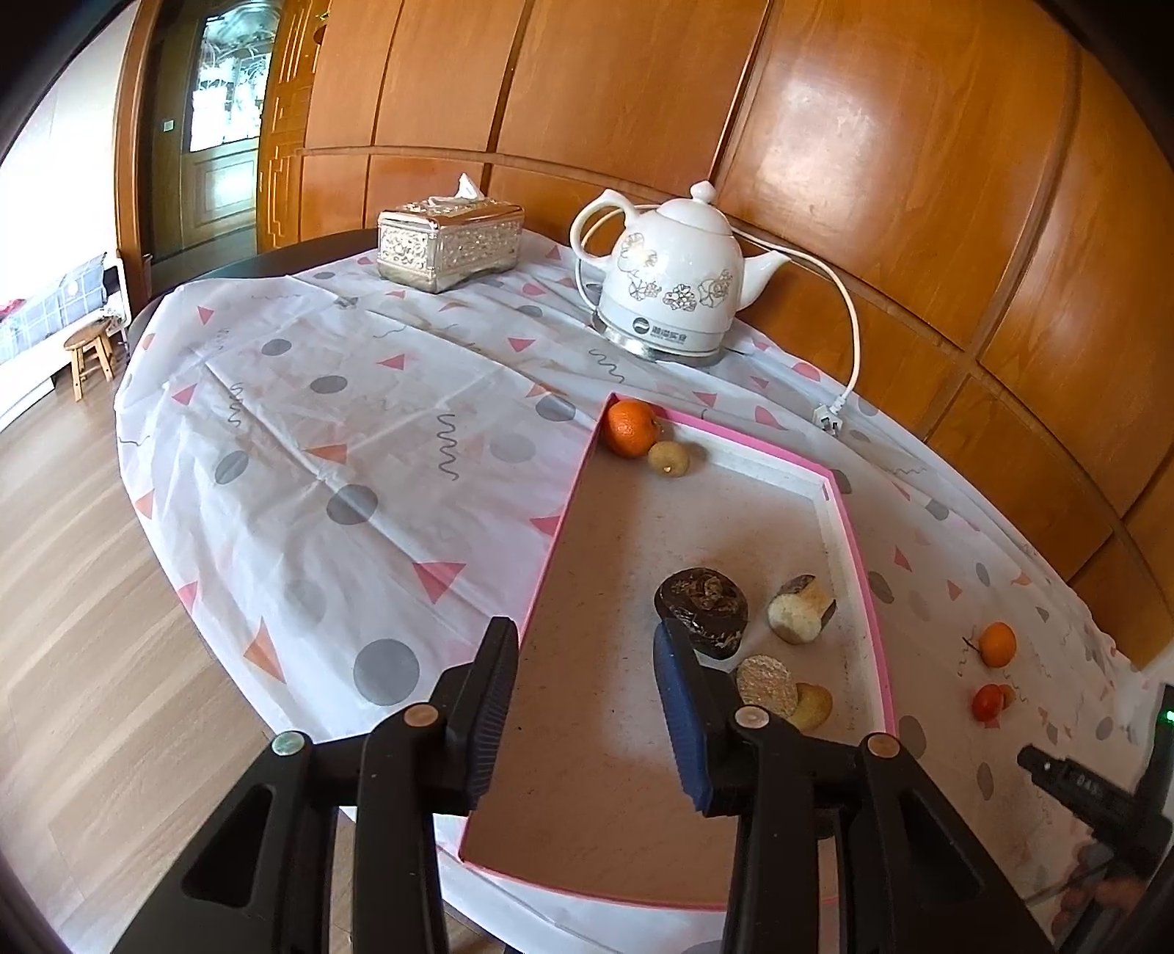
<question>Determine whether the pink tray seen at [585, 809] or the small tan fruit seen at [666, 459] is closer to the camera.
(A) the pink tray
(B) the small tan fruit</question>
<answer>(A) the pink tray</answer>
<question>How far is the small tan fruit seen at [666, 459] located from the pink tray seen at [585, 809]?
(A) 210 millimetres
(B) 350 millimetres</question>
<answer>(A) 210 millimetres</answer>
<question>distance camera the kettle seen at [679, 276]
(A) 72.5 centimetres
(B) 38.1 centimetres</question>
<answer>(B) 38.1 centimetres</answer>
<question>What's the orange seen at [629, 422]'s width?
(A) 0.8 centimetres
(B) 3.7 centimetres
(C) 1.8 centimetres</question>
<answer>(B) 3.7 centimetres</answer>
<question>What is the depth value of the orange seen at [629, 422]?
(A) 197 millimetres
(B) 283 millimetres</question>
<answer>(B) 283 millimetres</answer>
